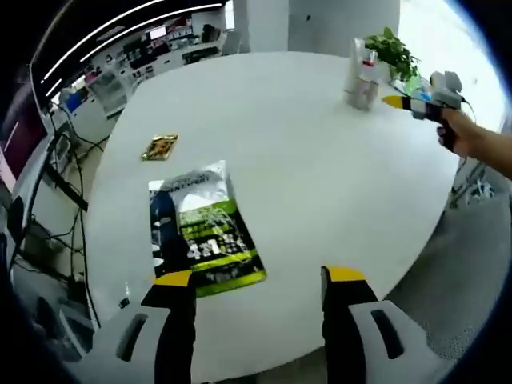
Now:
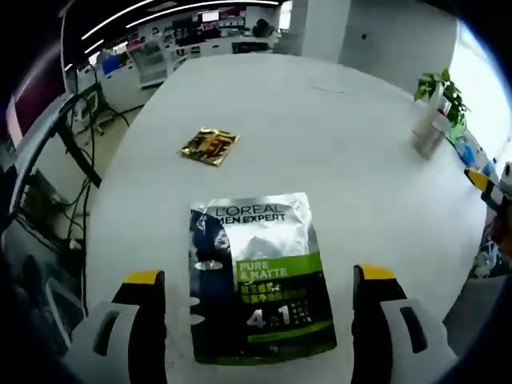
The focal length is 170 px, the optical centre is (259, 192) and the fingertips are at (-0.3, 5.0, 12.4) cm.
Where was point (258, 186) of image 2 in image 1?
[195, 164]
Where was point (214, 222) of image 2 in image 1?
[164, 193]
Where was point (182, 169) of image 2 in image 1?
[143, 169]
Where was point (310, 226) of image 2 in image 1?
[227, 179]
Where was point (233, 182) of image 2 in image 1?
[178, 167]
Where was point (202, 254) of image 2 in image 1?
[157, 215]
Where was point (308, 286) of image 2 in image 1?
[230, 222]
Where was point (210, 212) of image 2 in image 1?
[162, 188]
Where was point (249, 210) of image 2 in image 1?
[185, 180]
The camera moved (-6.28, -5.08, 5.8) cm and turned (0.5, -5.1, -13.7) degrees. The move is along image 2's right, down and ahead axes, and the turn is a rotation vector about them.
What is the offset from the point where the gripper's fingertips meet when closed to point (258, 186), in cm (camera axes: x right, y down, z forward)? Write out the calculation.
Match in image 1: (195, 164)
Lens distortion: too large to triangulate
Depth by eye ≈ 18.0 cm
Right of the camera = (x − centre x) × depth ÷ focal length = (258 − 259) × 18.0 ÷ 170 = -0.1 cm
Down from the camera = (y − centre y) × depth ÷ focal length = (186 − 192) × 18.0 ÷ 170 = -0.6 cm
Offset = (right, down, depth) − fingertips = (-0.1, -0.6, 18.0) − (-0.3, 5.0, 12.4) = (0.2, -5.6, 5.6) cm
Would closing now pinch that exact spot? no
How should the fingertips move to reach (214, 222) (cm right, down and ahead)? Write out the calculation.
Match in image 1: (164, 193)
Lens distortion: too large to triangulate
Depth by eye ≈ 15.1 cm
Right of the camera = (x − centre x) × depth ÷ focal length = (214 − 259) × 15.1 ÷ 170 = -4.0 cm
Down from the camera = (y − centre y) × depth ÷ focal length = (222 − 192) × 15.1 ÷ 170 = 2.7 cm
Offset = (right, down, depth) − fingertips = (-4.0, 2.7, 15.1) − (-0.3, 5.0, 12.4) = (-3.7, -2.3, 2.7) cm
Would closing now pinch that exact spot? no
